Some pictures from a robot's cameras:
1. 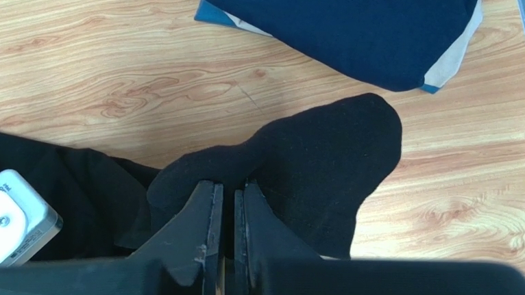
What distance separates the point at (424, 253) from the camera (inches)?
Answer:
Approximately 17.0in.
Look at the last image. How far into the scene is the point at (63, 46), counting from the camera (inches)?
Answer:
16.8in, roughly.
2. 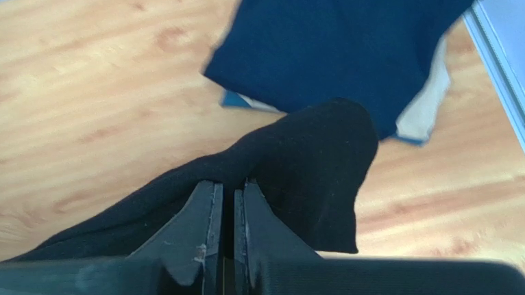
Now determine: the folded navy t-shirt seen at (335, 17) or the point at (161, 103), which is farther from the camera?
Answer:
Probably the point at (161, 103).
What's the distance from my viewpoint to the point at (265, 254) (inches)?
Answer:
3.2in, roughly.
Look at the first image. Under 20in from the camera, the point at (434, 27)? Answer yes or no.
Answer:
yes
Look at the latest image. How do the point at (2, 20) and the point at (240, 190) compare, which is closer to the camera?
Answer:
The point at (240, 190) is closer.
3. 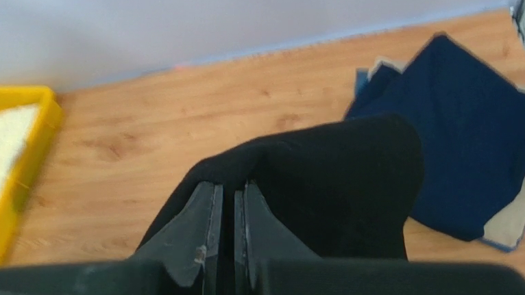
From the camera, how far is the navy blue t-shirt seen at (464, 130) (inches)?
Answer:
Looks like 21.4in.
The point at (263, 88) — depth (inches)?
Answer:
Depth: 29.8in.
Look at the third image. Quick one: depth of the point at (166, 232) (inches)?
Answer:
3.7in, roughly.
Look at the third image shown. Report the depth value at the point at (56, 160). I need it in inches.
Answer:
Close to 31.4in.
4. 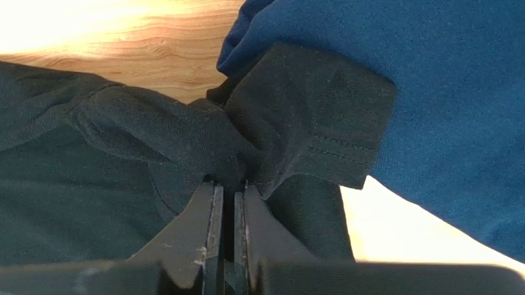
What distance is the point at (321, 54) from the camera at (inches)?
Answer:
Depth: 7.3in.
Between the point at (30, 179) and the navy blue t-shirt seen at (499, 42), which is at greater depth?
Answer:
the point at (30, 179)
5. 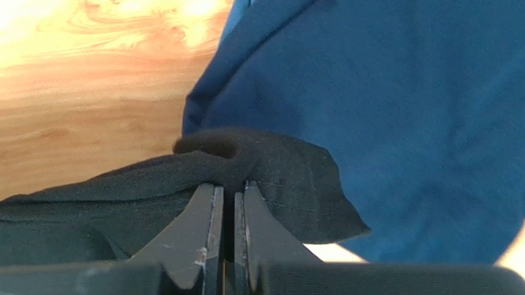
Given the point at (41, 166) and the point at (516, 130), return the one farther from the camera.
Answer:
The farther one is the point at (41, 166).
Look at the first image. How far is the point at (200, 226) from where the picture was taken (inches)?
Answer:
3.9in, roughly.
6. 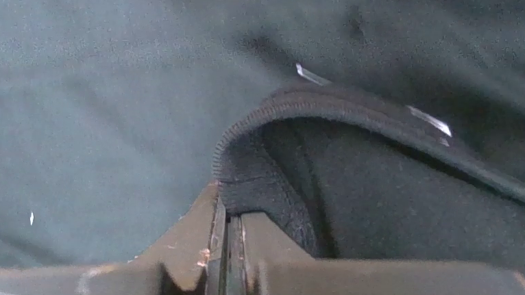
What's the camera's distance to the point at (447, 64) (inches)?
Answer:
Maybe 7.0in.
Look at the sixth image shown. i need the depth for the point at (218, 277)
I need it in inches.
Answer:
Roughly 2.7in.
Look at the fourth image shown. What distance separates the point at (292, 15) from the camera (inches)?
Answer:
About 7.2in.
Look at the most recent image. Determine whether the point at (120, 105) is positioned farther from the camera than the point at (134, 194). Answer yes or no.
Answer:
no
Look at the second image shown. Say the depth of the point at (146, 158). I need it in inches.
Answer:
Close to 21.6in.
